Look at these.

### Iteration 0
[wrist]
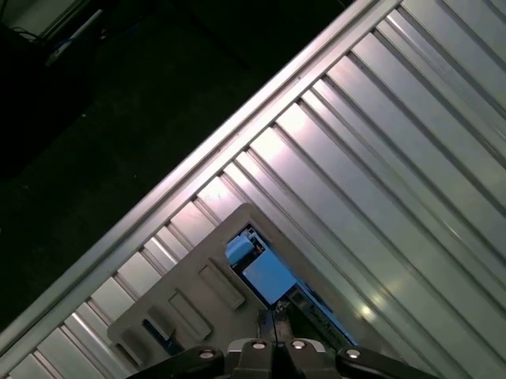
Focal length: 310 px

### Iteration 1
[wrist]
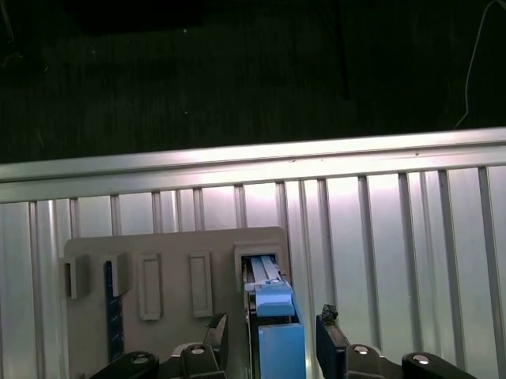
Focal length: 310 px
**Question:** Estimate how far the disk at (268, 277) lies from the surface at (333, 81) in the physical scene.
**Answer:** The real-world distance between the surface at (333, 81) and the disk at (268, 277) is approximately 109.2 centimeters.

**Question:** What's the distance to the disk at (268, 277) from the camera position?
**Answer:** The depth of the disk at (268, 277) is 19.4 centimeters.

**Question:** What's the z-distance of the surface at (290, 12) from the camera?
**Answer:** The surface at (290, 12) appears at a camera distance of 114.3 centimeters.

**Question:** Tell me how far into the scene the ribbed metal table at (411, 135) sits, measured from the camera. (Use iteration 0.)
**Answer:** The camera sees the ribbed metal table at (411, 135) at a depth of 34.7 centimeters.

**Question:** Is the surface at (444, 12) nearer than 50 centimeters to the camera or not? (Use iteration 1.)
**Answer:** No.

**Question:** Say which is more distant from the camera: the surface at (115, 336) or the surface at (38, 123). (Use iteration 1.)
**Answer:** Of the surface at (115, 336) and the surface at (38, 123), the more distant from the viewpoint is the surface at (38, 123).

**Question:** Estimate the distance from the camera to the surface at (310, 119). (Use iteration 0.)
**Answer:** Along the camera's viewing axis, the surface at (310, 119) is 34.8 centimeters out.

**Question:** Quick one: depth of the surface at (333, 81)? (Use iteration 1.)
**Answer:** The distance between the lens and the surface at (333, 81) is 114.1 centimeters.

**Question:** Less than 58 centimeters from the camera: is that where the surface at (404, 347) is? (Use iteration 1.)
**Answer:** Yes.

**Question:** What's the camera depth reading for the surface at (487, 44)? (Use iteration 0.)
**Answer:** From the lens, the surface at (487, 44) is about 34.8 centimeters away.

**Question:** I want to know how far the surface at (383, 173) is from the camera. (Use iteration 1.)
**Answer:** The distance from the camera to the surface at (383, 173) is 30.2 centimeters.

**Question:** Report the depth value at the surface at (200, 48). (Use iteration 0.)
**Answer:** The distance between the lens and the surface at (200, 48) is 116.5 centimeters.

